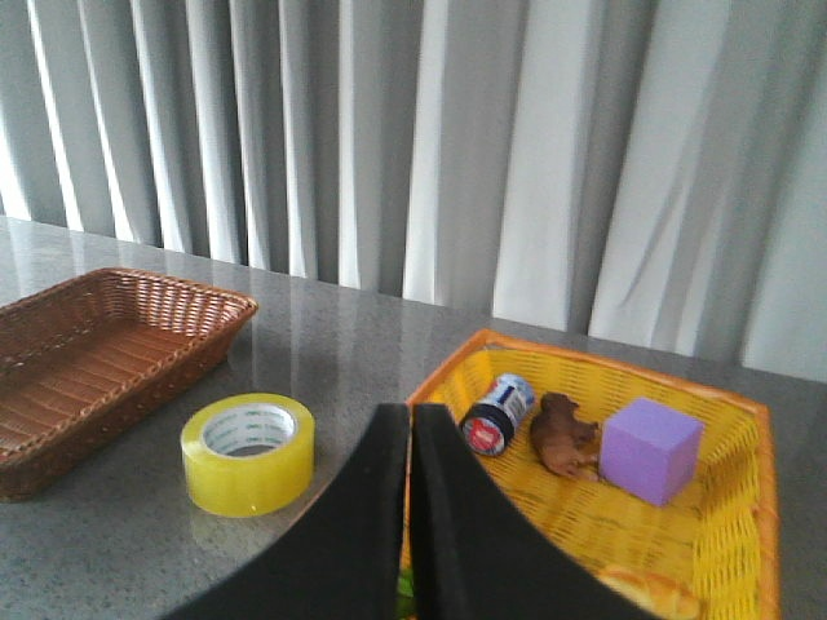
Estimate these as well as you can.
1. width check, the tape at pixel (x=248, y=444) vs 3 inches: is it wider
yep
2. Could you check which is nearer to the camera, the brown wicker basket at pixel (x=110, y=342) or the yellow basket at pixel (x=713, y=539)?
Looks like the yellow basket.
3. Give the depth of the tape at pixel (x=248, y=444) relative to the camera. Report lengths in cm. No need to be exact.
60 centimeters.
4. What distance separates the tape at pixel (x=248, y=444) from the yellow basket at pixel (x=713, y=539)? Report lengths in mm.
About 402 millimeters.
